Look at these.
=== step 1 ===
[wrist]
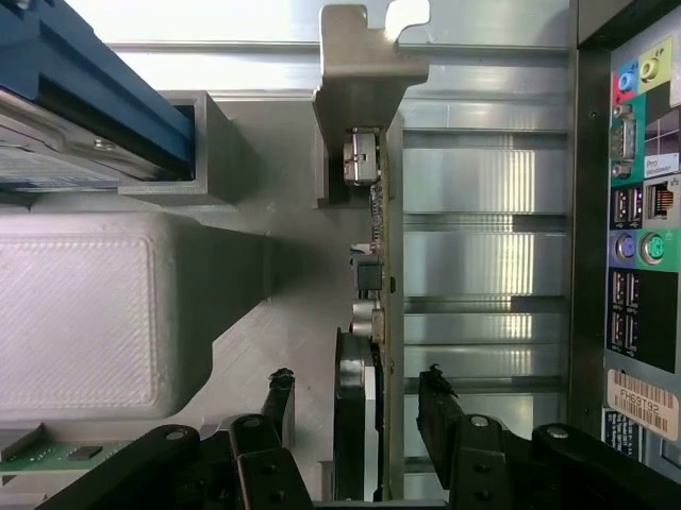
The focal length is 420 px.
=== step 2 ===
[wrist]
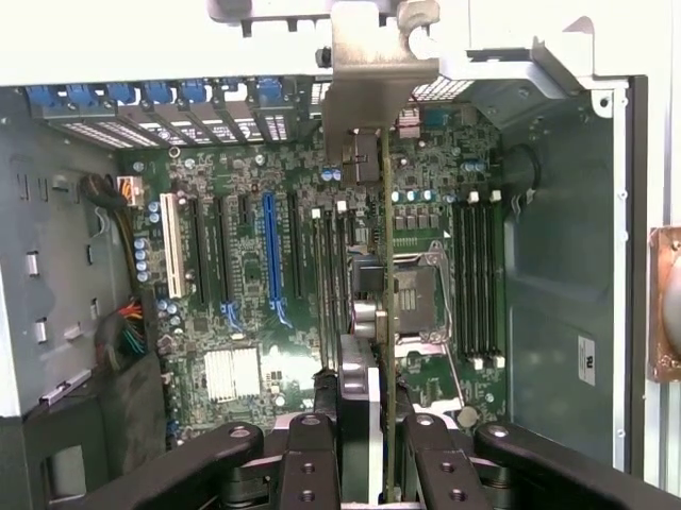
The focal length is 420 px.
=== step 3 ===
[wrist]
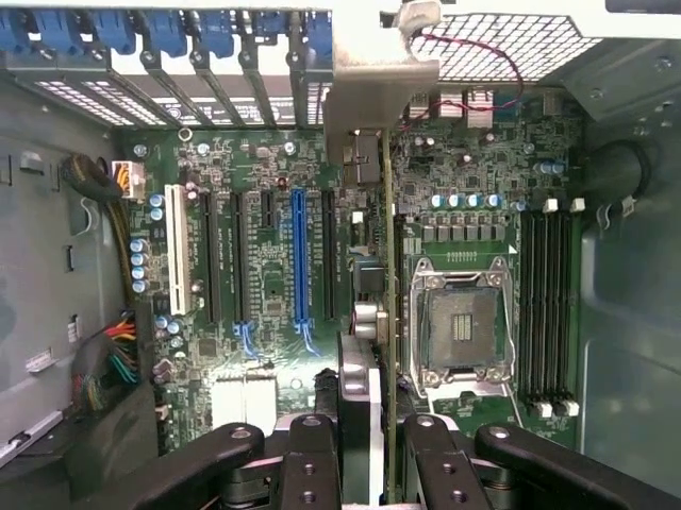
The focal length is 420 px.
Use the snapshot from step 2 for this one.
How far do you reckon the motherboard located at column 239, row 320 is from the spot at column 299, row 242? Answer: Estimated: 85 mm.
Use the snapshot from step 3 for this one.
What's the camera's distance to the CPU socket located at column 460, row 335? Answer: I'd say 305 mm.
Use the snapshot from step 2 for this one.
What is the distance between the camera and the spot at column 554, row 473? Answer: About 85 mm.
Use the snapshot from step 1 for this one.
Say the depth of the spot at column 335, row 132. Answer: 115 mm.
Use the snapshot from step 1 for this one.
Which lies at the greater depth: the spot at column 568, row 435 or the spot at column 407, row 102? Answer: The spot at column 407, row 102 is the farther one.
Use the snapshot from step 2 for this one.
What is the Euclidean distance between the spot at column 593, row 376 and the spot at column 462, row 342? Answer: About 129 mm apart.
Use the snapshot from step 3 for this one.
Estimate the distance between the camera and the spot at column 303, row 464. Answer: It's roughly 85 mm from the lens.
